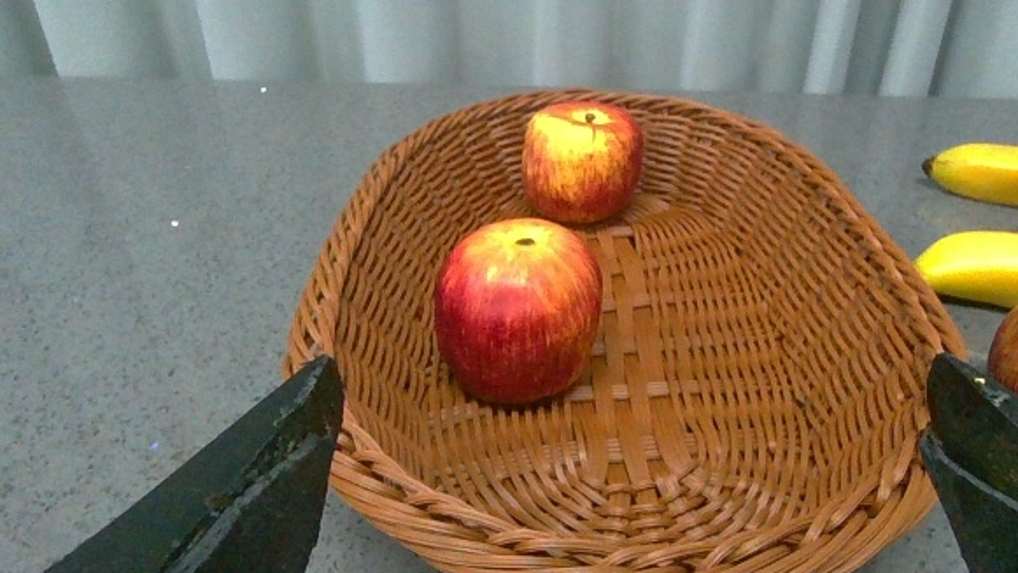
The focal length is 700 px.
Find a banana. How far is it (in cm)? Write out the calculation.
Position in the image: (999, 174)
Endpoints: (1003, 203), (1009, 146)
Size in the image = sqrt((1009 - 1003)^2 + (203 - 146)^2) = 57 px
Real size ≈ 3.9 cm
Distance from the camera = focal length * real size / size in the image = 700 * 3.9 / 57 = 47.9 cm
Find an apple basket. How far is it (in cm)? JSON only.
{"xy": [726, 465], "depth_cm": 26.0}
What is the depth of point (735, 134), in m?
0.414
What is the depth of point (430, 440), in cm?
26.4
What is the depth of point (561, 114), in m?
0.397
